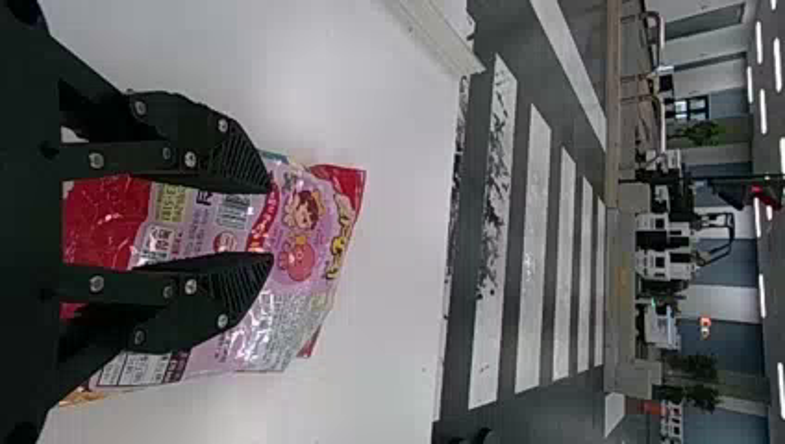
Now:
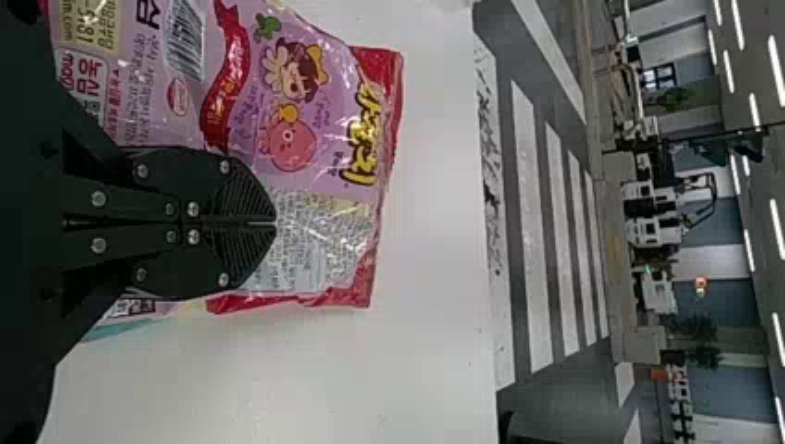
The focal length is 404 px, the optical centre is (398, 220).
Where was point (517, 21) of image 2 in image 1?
[545, 45]
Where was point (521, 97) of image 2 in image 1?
[539, 121]
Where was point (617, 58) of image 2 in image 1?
[649, 86]
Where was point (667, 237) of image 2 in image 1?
[676, 273]
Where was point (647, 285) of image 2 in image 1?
[649, 319]
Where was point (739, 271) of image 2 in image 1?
[750, 315]
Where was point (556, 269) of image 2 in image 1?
[554, 293]
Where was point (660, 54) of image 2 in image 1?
[694, 86]
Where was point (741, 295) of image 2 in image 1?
[749, 339]
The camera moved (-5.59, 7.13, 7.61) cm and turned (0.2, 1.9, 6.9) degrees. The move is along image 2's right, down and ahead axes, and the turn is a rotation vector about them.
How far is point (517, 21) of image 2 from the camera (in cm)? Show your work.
In image 1: (545, 45)
Lens distortion: small
Without the rotation = (545, 45) rotated by (-0.2, -1.9, -6.9) degrees = (508, 33)
Shift in y = 33 - 21 = 12 px
Pixels from centre = 33 - 220 = -187 px
Depth = (focal length * move down - pixels from centre * move ahead) / shift = (404 * 7.13 - (-187) * 7.61) / 12 = (2880.52 - (-1423.07)) / 12 = 4303.59 / 12 = 358.6 cm
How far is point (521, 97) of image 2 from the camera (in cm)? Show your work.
In image 1: (539, 121)
Lens distortion: small
Without the rotation = (539, 121) rotated by (-0.2, -1.9, -6.9) degrees = (511, 108)
Shift in y = 108 - 97 = 11 px
Pixels from centre = 108 - 220 = -112 px
Depth = (focal length * move down - pixels from centre * move ahead) / shift = (404 * 7.13 - (-112) * 7.61) / 11 = (2880.52 - (-852.32)) / 11 = 3732.84 / 11 = 339.3 cm
